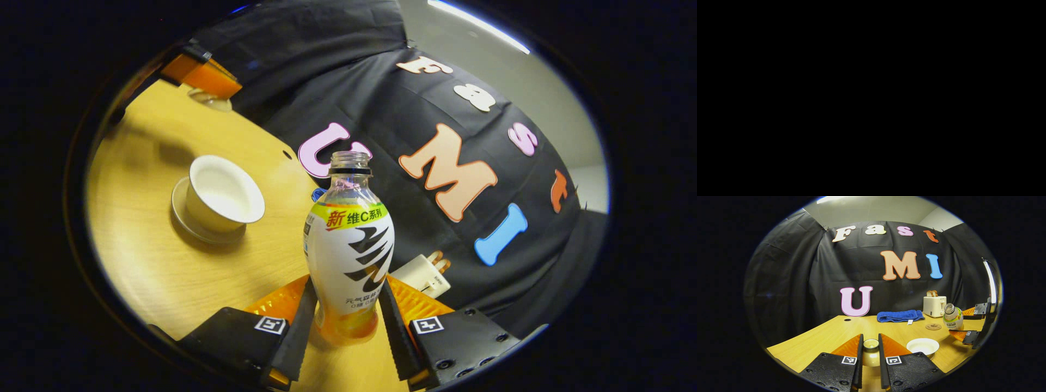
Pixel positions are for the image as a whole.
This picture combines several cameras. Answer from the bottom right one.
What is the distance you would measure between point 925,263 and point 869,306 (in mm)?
742

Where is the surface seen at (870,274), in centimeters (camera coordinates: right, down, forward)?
(-0.1, -21.1, 76.9)

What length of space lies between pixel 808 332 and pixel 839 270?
676 mm

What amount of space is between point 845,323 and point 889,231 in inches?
45.99

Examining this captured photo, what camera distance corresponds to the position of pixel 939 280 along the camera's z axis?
680mm

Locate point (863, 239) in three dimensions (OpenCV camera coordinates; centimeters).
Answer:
(-8.5, -70.2, 78.2)

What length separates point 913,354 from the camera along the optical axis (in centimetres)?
6.1

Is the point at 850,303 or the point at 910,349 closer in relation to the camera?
the point at 910,349

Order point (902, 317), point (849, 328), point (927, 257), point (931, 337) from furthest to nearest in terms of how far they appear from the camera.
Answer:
1. point (927, 257)
2. point (902, 317)
3. point (849, 328)
4. point (931, 337)

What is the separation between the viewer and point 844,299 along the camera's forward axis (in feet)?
2.555

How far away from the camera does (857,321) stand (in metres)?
0.578

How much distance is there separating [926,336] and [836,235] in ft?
4.558

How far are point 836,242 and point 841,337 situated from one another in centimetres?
109.6

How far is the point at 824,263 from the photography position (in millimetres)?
759

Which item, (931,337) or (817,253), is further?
(817,253)

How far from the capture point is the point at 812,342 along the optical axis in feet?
0.765

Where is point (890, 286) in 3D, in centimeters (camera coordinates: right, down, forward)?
(17.4, -9.1, 74.7)

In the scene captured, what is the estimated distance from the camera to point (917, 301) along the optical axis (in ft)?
2.345

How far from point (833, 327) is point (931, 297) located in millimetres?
699

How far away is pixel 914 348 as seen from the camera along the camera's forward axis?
19.2 cm

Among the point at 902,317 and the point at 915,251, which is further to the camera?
the point at 915,251

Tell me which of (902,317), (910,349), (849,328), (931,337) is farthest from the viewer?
(902,317)

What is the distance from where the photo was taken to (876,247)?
29.75 inches
